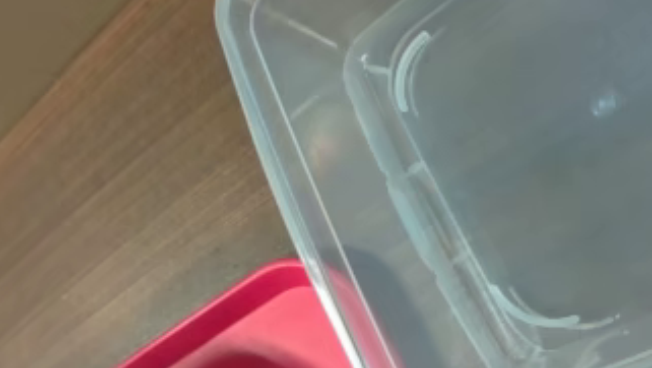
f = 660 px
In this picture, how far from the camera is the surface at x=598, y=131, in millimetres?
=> 270 millimetres
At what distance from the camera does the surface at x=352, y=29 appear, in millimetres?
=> 313 millimetres
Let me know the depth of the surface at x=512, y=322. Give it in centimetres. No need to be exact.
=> 28 centimetres
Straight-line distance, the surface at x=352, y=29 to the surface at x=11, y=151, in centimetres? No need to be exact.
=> 30 centimetres
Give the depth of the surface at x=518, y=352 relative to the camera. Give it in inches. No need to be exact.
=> 11 inches
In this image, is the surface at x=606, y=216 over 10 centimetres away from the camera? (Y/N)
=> Y
